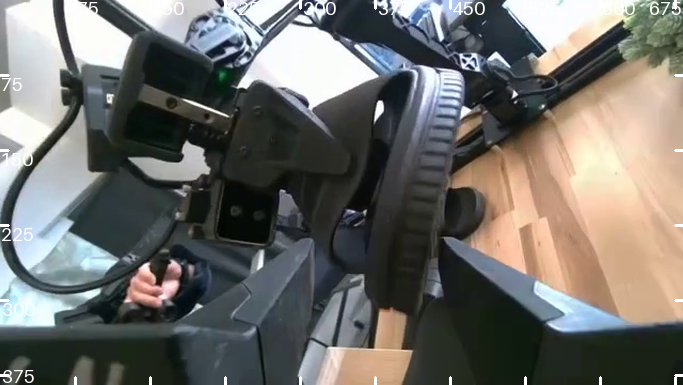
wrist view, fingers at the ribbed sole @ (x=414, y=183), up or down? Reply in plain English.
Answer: In the wrist camera frame, the gripper points at the ribbed sole @ (x=414, y=183) by going up.
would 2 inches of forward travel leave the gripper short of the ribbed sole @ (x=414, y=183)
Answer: No
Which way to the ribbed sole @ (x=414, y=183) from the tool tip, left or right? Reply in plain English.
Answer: Measured against the claw, the ribbed sole @ (x=414, y=183) lies right.
